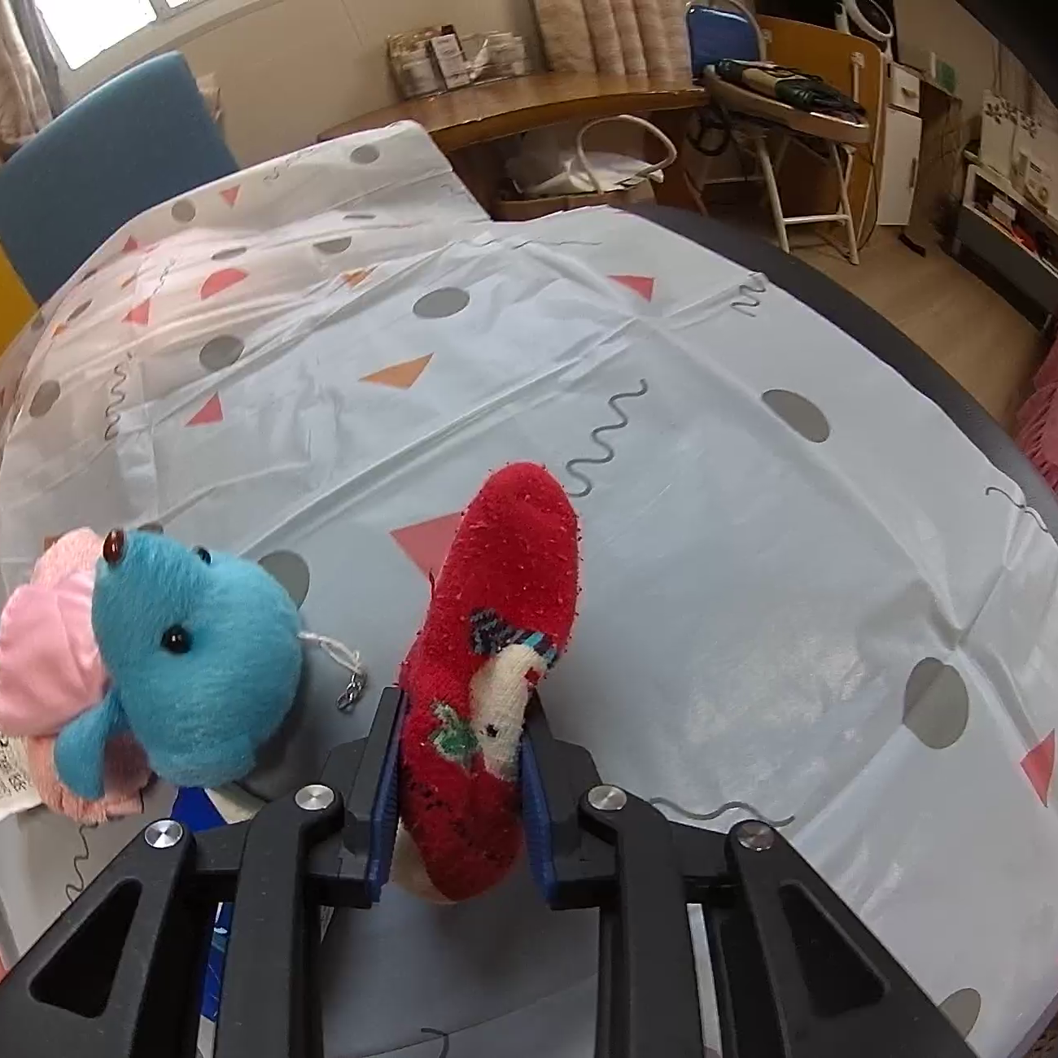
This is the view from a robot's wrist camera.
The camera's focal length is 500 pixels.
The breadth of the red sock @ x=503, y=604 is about 2.8 centimeters.
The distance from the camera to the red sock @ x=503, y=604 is 10.7 centimeters.
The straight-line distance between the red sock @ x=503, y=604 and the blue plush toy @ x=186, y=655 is 8.3 centimeters.
